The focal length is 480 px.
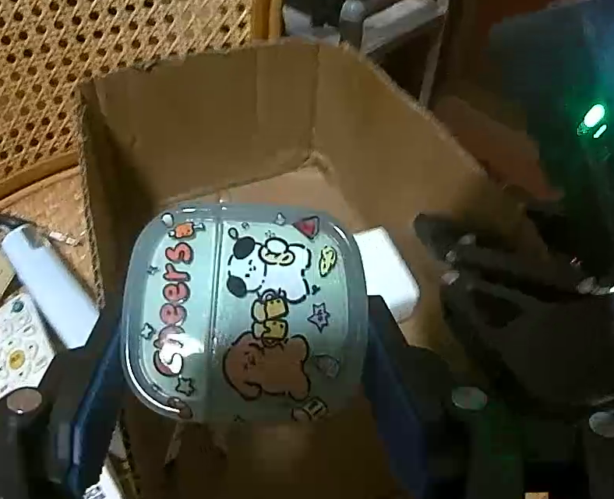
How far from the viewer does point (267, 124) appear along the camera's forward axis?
306mm

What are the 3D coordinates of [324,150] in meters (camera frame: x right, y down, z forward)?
(0.013, -0.068, 0.330)

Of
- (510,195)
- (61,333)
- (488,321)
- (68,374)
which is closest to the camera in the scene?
(68,374)

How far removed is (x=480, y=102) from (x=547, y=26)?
3.741ft

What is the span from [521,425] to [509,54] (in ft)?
0.242

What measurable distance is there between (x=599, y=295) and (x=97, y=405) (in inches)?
4.64

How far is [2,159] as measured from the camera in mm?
307

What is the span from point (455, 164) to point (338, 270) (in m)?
0.120

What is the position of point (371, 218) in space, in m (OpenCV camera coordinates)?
(0.040, -0.019, 0.300)

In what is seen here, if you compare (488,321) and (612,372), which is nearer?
(612,372)

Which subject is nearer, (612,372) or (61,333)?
(612,372)

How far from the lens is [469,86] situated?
1.100 meters

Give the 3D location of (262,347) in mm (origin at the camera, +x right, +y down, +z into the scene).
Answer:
(-9, 21, 100)

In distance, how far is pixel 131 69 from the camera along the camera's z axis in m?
0.242

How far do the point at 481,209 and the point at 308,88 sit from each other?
0.148 metres

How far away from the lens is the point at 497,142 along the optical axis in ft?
3.524

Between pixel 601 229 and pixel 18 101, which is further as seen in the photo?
pixel 18 101

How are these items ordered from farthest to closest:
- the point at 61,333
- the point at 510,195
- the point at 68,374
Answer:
the point at 61,333
the point at 510,195
the point at 68,374

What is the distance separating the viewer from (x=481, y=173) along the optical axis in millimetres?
190

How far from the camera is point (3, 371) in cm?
21.5

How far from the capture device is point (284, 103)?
298mm

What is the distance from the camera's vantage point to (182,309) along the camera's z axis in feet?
0.330

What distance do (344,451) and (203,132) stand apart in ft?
0.669
